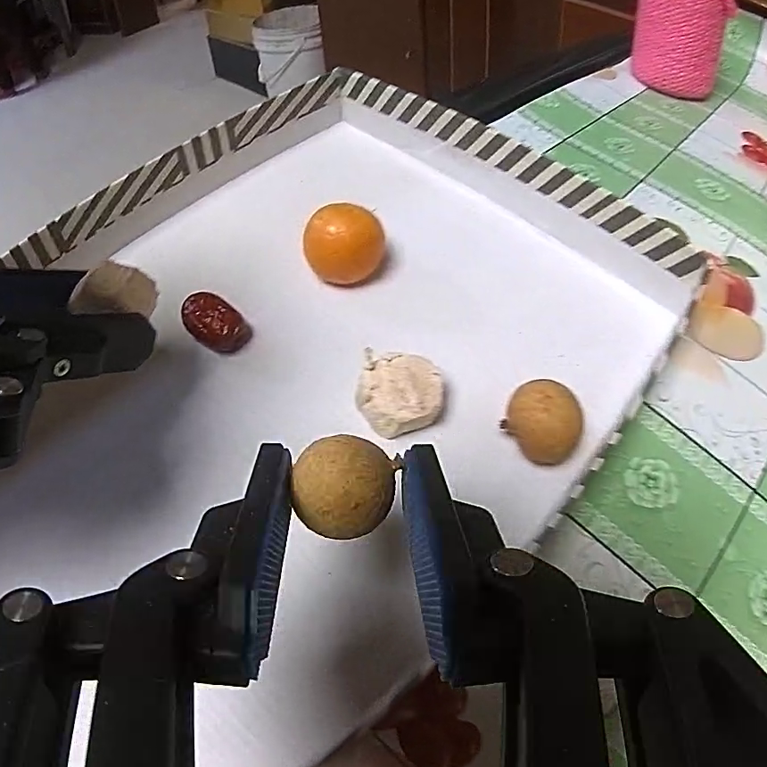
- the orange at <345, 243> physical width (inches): 1.3
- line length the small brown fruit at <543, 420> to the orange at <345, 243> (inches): 4.1
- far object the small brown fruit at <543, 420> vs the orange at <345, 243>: orange
